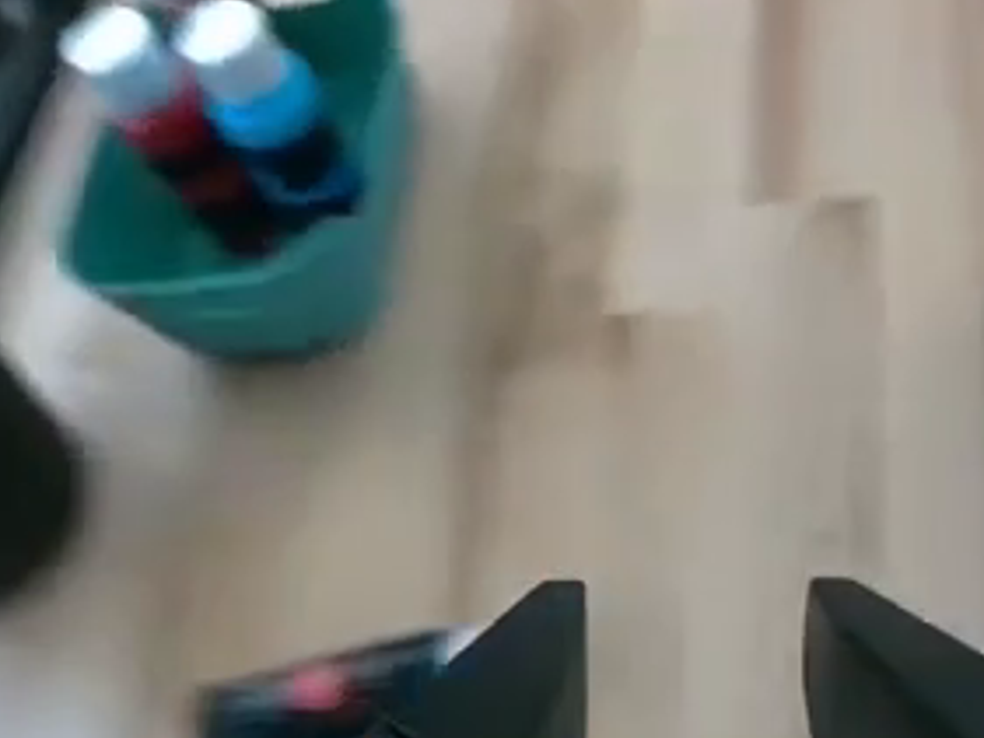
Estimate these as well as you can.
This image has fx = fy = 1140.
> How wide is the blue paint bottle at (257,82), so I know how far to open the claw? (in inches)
~1.3 inches
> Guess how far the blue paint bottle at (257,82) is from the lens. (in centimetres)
~35.3 centimetres
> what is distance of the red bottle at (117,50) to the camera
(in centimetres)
~35.4 centimetres
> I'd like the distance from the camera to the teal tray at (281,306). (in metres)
~0.376 metres
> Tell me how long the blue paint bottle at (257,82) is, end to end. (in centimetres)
~7.9 centimetres
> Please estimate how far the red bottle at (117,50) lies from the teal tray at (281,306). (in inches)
~3.7 inches
